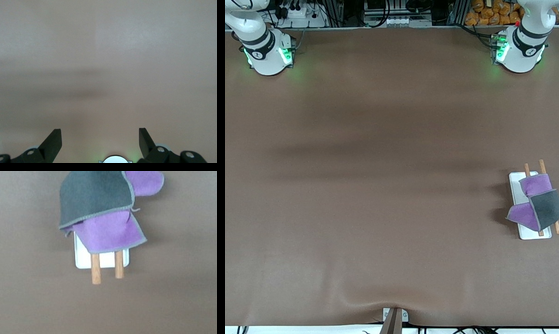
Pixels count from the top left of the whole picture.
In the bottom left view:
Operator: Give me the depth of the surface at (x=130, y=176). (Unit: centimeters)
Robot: Approx. 46.9 centimeters
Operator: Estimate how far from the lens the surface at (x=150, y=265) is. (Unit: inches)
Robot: Approx. 23.9 inches
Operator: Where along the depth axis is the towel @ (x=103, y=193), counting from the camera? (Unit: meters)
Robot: Approx. 0.451 meters
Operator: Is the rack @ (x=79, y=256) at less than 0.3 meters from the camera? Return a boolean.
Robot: False
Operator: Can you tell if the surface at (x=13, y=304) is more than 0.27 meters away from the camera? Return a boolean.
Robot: True
